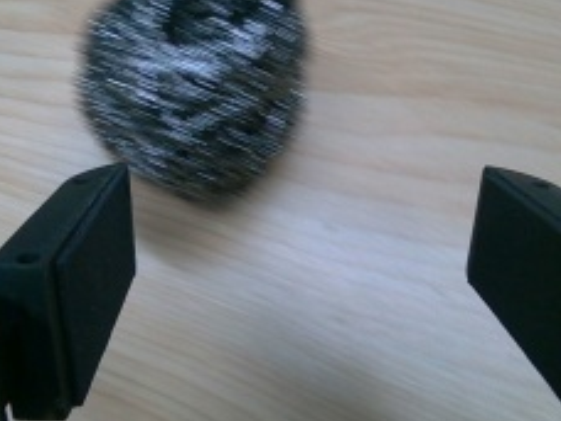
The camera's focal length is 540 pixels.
How far is the spot at <362, 180> from where the picture was taken in m? Answer in JSON. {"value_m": 0.163}
How far is the spot at <399, 13> from where the picture was taken in m? Answer in JSON. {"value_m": 0.195}
How far is the spot at <547, 11> from where the picture was taken in m? Answer in JSON. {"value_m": 0.201}
How far is the spot at <15, 200> from where the picture was taken in m? Answer in JSON. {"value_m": 0.152}
How far is the spot at <456, 385> from where the picture was taken in m? Answer in JSON. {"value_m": 0.140}
How far is the spot at <97, 38> from where the picture was taken in m? Answer in JSON. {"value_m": 0.131}
Report the point-to-point distance between the spot at <456, 385> and the spot at <547, 11>. Answer in m. Answer in JSON. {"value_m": 0.146}
